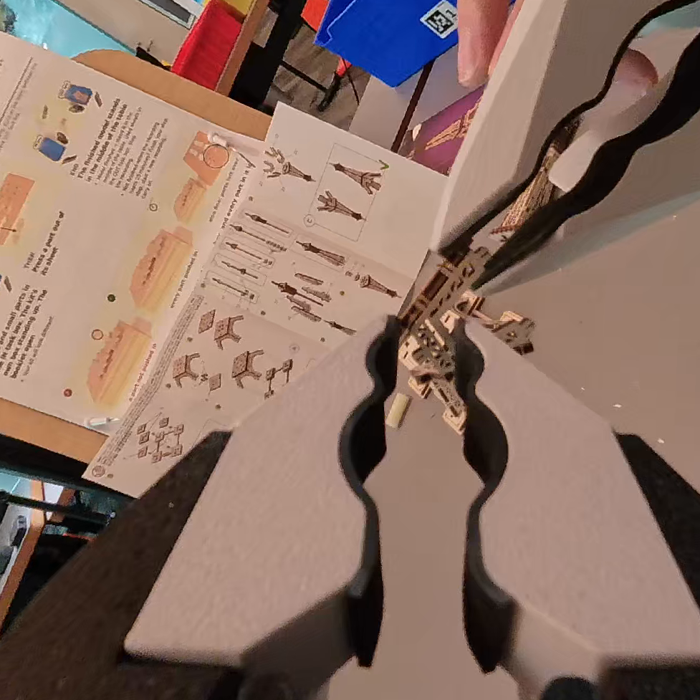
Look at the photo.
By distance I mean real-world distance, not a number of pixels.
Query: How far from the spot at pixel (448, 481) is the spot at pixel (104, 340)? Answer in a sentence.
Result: The direct distance between the spot at pixel (104, 340) and the spot at pixel (448, 481) works out to 32.1 centimeters.
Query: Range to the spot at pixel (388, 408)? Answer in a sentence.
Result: Relative to the camera, the spot at pixel (388, 408) sits at a depth of 44.0 centimeters.
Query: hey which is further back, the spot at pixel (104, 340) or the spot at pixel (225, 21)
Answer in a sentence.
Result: Depth comparison of the spot at pixel (104, 340) and the spot at pixel (225, 21): the farther is the spot at pixel (225, 21).
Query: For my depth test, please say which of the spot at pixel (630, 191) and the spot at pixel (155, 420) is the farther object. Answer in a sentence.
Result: Ranking the spot at pixel (630, 191) and the spot at pixel (155, 420) by depth, the farther comes out as the spot at pixel (155, 420).
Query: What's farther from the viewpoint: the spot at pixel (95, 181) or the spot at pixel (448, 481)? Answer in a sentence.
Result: Of the spot at pixel (95, 181) and the spot at pixel (448, 481), the one farther from the camera is the spot at pixel (95, 181).
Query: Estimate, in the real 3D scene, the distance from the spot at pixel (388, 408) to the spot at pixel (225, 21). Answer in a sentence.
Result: The real-world distance between the spot at pixel (388, 408) and the spot at pixel (225, 21) is approximately 173.4 centimeters.
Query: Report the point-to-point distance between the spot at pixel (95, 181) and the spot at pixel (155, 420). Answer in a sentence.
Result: The distance separating the spot at pixel (95, 181) and the spot at pixel (155, 420) is roughly 21.5 centimeters.
